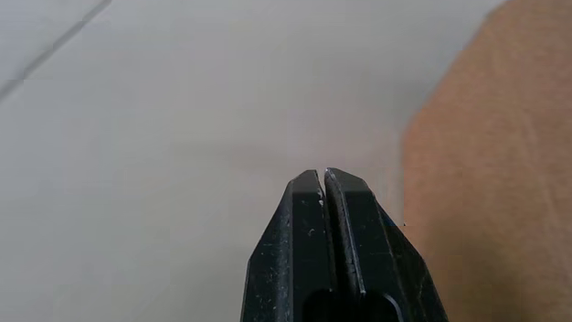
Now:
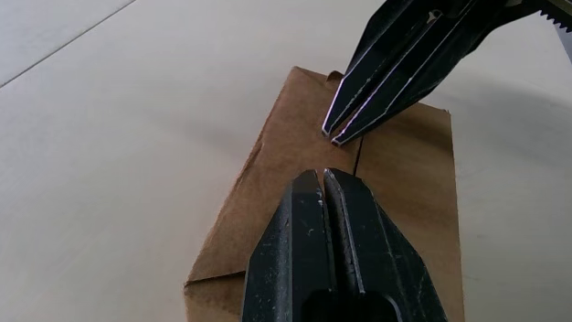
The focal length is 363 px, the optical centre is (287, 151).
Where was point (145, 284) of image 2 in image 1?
hidden
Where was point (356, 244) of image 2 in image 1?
on the gripper
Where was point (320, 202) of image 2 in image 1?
on the gripper
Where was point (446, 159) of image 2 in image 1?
moved
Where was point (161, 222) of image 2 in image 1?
hidden
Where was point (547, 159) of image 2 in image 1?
out of view
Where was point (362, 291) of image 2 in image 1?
on the gripper
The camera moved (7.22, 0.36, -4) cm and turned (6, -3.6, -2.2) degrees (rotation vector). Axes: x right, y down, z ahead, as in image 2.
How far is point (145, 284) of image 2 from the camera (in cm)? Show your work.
Same point in image 1: hidden, so can't triangulate
Estimated depth ≈ 13.4 cm
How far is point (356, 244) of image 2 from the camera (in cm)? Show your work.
Same point in image 1: it moves with the camera, so can't triangulate
Estimated depth ≈ 6.2 cm
